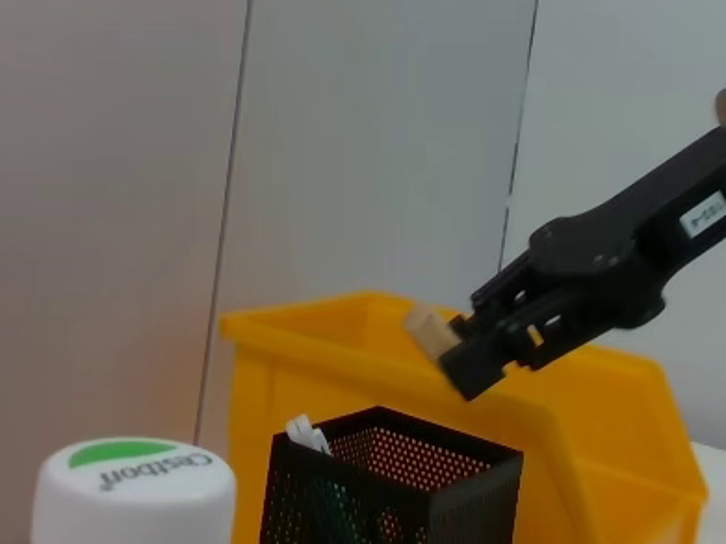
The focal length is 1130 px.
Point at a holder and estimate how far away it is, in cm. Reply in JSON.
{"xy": [390, 504], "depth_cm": 39.3}
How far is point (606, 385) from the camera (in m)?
0.595
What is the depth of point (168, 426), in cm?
62.1
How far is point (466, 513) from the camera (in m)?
0.409
